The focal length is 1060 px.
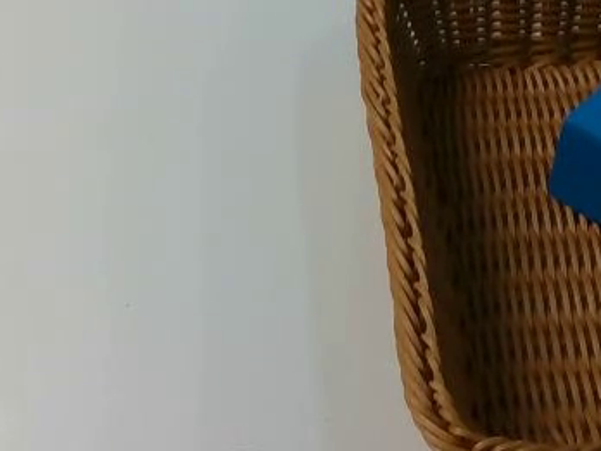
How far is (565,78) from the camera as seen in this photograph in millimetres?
569

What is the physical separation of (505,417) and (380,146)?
0.418 ft

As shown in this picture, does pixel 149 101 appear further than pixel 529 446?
Yes

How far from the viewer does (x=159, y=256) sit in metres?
0.510

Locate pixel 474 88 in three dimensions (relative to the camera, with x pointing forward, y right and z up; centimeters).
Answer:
(56.7, 9.3, 7.3)

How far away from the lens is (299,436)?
44.4 cm

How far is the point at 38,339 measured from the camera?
0.482 meters

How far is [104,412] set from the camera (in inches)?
17.95

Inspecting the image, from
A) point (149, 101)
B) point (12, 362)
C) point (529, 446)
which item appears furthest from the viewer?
point (149, 101)

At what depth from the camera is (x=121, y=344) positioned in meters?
0.478

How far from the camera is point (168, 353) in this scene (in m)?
0.474

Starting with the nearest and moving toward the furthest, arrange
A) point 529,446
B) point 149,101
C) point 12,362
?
point 529,446 → point 12,362 → point 149,101

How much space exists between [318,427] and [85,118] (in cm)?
23.0

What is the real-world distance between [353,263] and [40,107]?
0.203 m

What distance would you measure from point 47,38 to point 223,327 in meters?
0.238

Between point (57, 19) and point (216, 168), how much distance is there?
16.2cm

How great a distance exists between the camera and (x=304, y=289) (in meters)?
0.494

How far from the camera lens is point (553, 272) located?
0.484m

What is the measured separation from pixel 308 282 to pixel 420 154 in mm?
87

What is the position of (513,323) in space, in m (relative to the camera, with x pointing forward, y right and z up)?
(0.466, 0.094, -0.043)

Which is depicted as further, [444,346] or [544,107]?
[544,107]

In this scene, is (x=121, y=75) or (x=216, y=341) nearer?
(x=216, y=341)

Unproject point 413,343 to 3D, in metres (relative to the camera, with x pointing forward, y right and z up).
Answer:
(0.397, 0.042, -0.044)
